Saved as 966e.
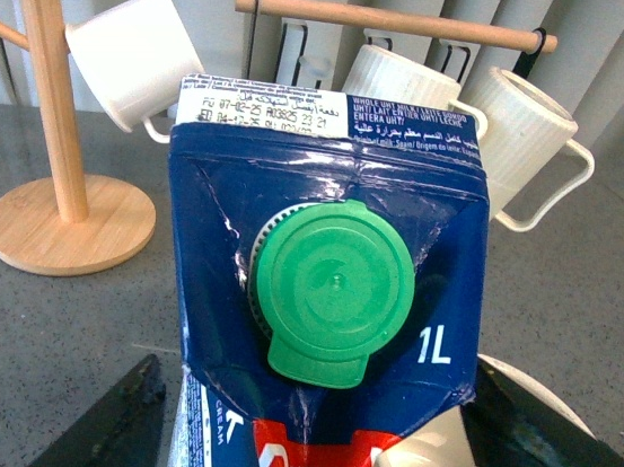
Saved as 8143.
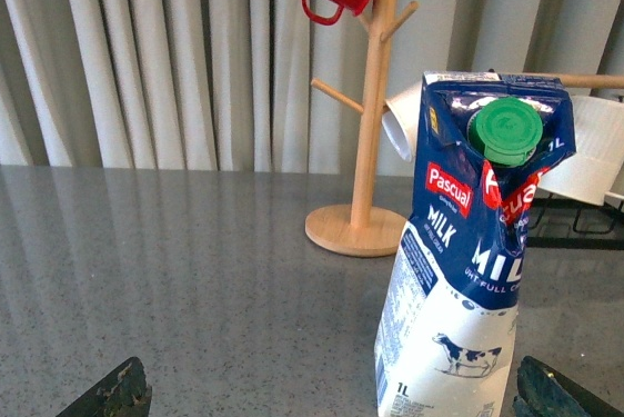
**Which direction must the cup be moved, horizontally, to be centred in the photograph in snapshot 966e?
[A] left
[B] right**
B

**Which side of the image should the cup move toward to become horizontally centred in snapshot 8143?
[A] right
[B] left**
B

